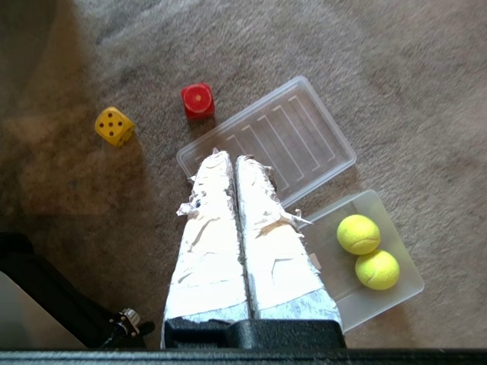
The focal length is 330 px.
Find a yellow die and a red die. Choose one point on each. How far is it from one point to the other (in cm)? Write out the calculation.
Yellow die: pixel (114, 126), depth ≈ 53.8 cm
Red die: pixel (198, 101), depth ≈ 54.0 cm
Gap in the image plane ≈ 14.4 cm
Depth gap = 54.0 − 53.8 = 0.2 cm
Distance = √(gap in the image plane² + depth gap²) = √(14.4² + 0.2²) = 14.4 cm
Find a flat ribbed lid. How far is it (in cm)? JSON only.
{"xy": [270, 137], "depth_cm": 58.1}
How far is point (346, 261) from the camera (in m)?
0.57
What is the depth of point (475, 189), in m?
0.58
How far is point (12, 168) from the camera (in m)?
0.59
